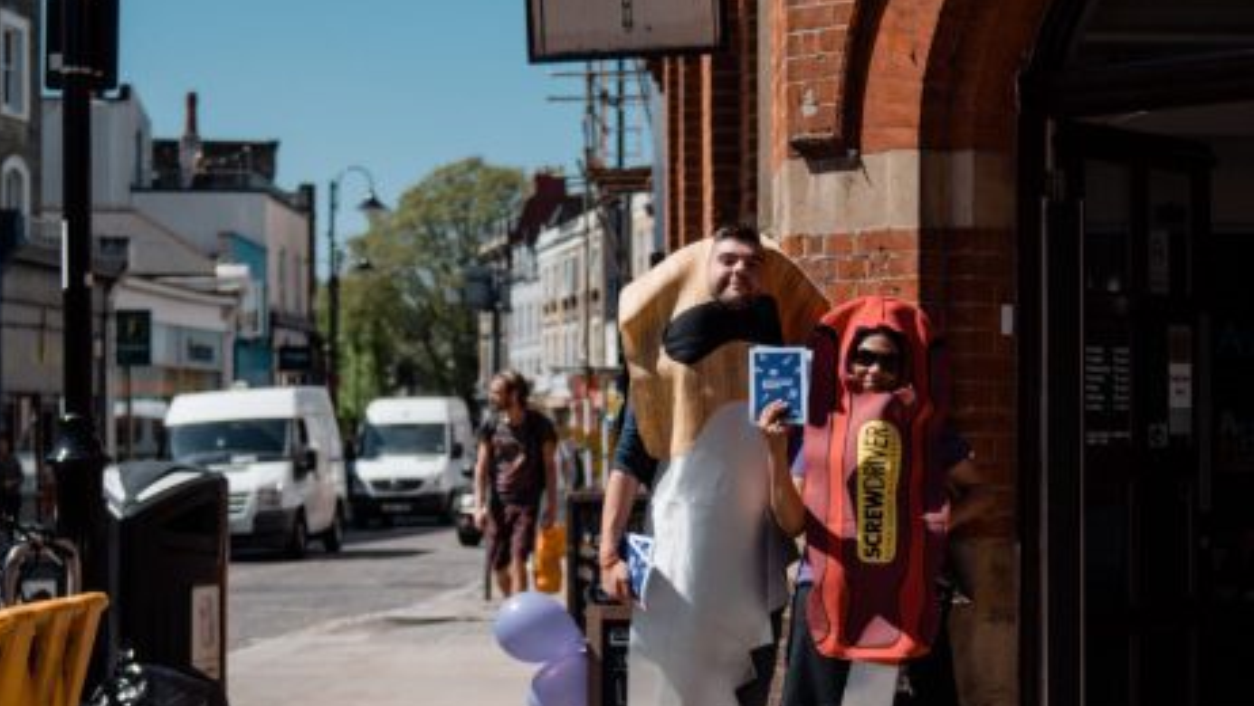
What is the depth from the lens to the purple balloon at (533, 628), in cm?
750.4
